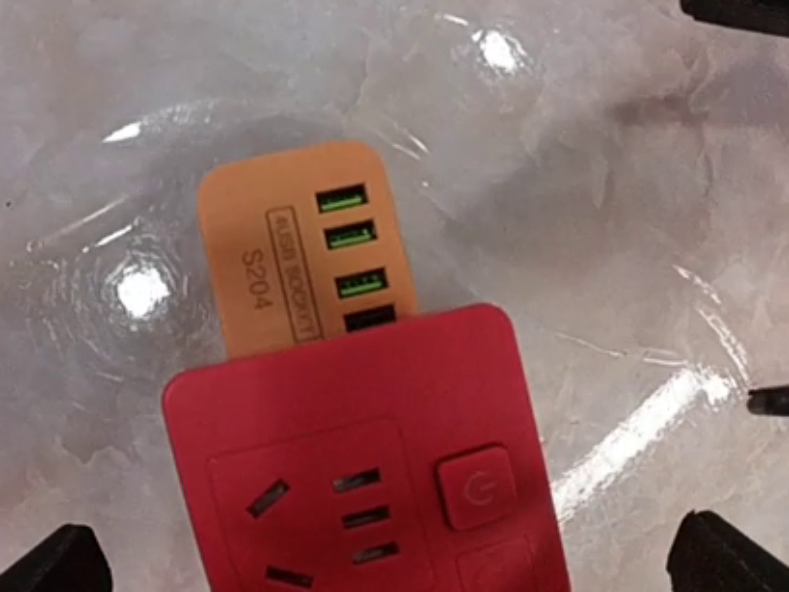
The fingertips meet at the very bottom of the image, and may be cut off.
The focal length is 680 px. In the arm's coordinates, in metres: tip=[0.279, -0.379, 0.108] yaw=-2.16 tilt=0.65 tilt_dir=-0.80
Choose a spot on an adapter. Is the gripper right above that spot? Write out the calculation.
Adapter: at (365, 475)
Going straight down, the gripper lands at: (380, 552)
Error right in the picture ≈ -0.003 m
Error up in the picture ≈ 0.013 m
Picture right, in the arm's axes = (cos(yaw), sin(yaw)) = (cos(-2.16), sin(-2.16)) = (-0.556, -0.831)
Picture up, in the arm's axes = (-sin(yaw), cos(yaw)) = (0.831, -0.556)
Move = error right · picture right + error up · picture up = -0.003 · (-0.556, -0.831) + 0.013 · (0.831, -0.556) = (0.012, -0.005) m
New position = tip + move = (0.279, -0.379) + (0.012, -0.005) = (0.291, -0.384) m
Length of the move = √(0.012² + (-0.005)²) = 0.013 m
Lined up (within 0.02 m)? 0.013 < 0.02, so yes
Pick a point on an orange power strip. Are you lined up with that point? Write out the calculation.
Orange power strip: at (305, 253)
Going straight down, the gripper lands at: (380, 552)
Error right in the picture ≈ -0.008 m
Error up in the picture ≈ 0.057 m
Picture right, in the arm's axes = (cos(yaw), sin(yaw)) = (cos(-2.16), sin(-2.16)) = (-0.556, -0.831)
Picture up, in the arm's axes = (-sin(yaw), cos(yaw)) = (0.831, -0.556)
Move = error right · picture right + error up · picture up = -0.008 · (-0.556, -0.831) + 0.057 · (0.831, -0.556) = (0.052, -0.025) m
New position = tip + move = (0.279, -0.379) + (0.052, -0.025) = (0.331, -0.404) m
Length of the move = √(0.052² + (-0.025)²) = 0.058 m
Lined up (within 0.02 m)? 0.058 ≥ 0.02, so no
